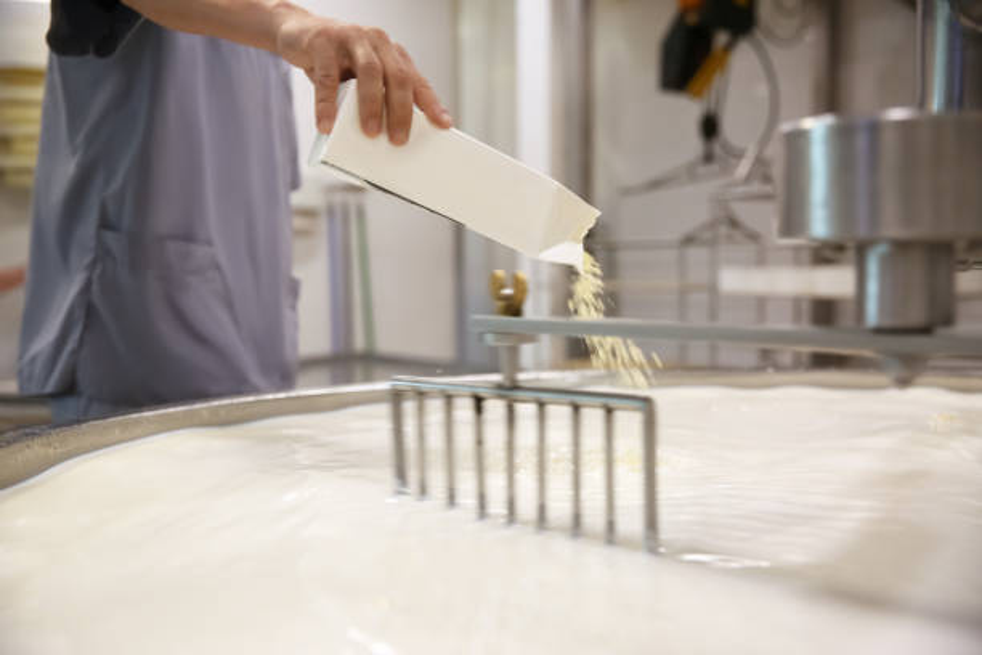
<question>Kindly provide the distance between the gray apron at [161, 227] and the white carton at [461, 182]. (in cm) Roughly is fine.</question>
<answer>The distance is about 62 cm.</answer>
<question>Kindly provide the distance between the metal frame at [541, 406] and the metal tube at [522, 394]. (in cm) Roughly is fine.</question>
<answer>The distance is about 2 cm.</answer>
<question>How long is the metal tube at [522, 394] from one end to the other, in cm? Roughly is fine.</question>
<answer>Probably 19 cm.</answer>
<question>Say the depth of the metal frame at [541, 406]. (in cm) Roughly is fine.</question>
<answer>89 cm, roughly.</answer>
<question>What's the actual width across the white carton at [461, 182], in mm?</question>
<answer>It's about 63 mm across.</answer>
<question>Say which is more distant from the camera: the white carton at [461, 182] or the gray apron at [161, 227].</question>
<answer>The gray apron, it's more distant.</answer>
